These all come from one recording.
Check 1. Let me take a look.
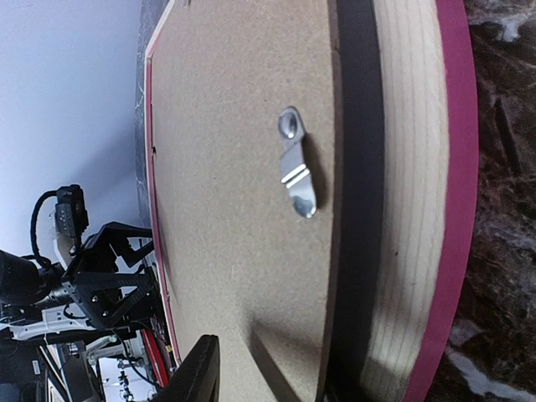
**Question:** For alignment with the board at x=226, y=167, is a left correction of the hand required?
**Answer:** yes

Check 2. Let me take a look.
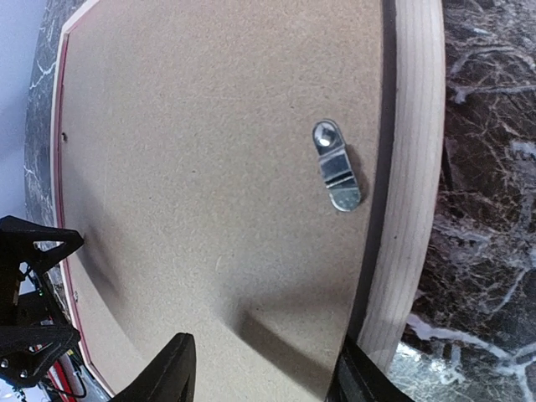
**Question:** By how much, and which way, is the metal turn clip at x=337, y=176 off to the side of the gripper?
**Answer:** right: 2.1 cm

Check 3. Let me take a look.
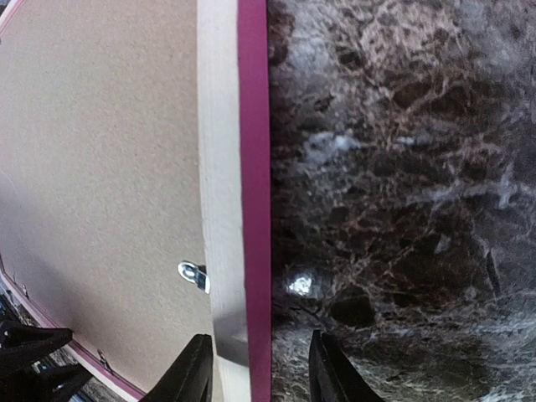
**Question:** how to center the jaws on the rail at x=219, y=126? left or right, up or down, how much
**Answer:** left: 1.2 cm, up: 7.2 cm

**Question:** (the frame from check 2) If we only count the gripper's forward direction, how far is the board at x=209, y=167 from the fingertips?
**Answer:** about 4.1 cm

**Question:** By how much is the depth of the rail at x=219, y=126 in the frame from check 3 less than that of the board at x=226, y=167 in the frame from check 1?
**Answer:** 4.1 cm

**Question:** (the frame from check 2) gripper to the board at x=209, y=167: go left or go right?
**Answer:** left

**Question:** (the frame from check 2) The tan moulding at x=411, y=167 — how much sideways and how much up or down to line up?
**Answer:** right: 3.9 cm, up: 6.6 cm

